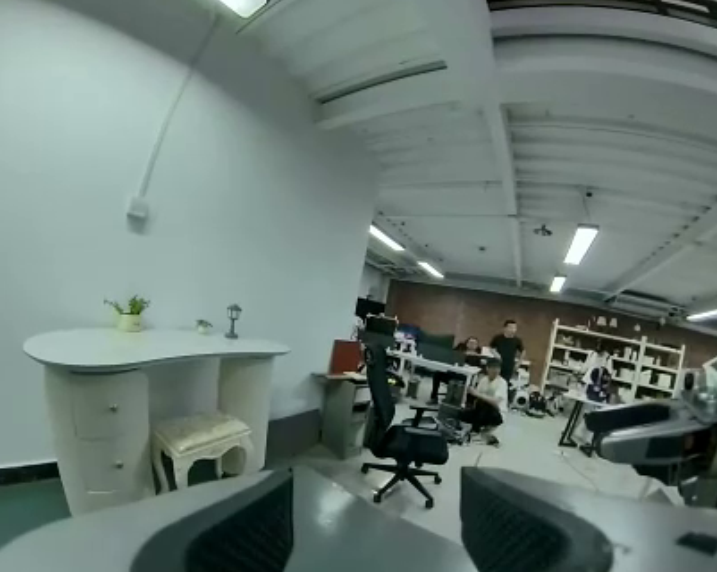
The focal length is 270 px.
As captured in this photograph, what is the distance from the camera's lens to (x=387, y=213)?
4.189 meters

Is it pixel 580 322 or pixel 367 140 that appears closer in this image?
pixel 367 140

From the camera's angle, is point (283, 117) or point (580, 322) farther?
point (580, 322)

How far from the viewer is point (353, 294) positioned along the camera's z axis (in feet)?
9.013

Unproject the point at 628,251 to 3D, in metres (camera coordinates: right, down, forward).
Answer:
(3.759, -0.687, 2.802)

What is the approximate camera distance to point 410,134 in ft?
7.667

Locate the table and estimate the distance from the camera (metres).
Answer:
[152, 351], 0.891 metres

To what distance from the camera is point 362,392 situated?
87.81 inches

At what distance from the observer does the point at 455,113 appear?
6.327ft

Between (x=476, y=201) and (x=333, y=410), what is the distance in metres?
2.907

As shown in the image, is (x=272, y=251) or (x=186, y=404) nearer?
(x=186, y=404)

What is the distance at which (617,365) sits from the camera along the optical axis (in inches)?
165.40

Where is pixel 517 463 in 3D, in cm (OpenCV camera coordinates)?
(177.3, 194.1, 226.6)

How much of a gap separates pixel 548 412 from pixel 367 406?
15.170 feet

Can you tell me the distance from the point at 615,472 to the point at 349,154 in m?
4.665

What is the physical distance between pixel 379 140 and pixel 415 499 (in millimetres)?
3178

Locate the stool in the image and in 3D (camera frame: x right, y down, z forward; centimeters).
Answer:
(202, 442), at (-65.2, 60.5, 90.7)

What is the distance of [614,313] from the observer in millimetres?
4319

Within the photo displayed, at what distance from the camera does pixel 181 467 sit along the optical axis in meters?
0.805
